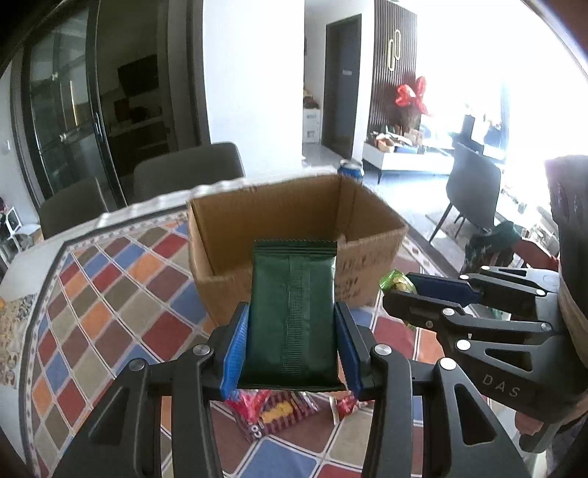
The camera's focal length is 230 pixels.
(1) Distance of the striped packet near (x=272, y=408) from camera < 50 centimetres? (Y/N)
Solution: Y
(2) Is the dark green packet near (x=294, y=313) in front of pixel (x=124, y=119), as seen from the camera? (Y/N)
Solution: Y
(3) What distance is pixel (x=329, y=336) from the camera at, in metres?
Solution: 0.104 metres
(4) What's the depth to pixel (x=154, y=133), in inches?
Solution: 95.0 inches
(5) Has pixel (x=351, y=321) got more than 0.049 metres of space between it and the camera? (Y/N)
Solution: Y
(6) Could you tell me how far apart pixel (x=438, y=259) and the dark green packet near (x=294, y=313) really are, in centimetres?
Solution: 42.3 centimetres
